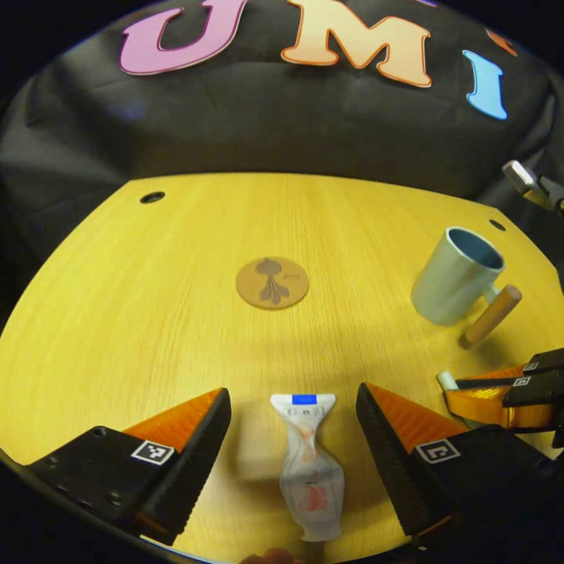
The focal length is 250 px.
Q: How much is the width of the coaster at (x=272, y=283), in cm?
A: About 8.2 cm, judging by the image.
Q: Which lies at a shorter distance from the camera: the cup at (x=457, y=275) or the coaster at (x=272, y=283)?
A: The closer one is the cup.
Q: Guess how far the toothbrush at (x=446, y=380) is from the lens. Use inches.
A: About 7.5 in from the camera.
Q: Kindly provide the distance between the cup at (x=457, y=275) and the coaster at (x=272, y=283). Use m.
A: Estimated: 0.195 m.
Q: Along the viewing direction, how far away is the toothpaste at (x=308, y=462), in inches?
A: About 5.3 in from the camera.
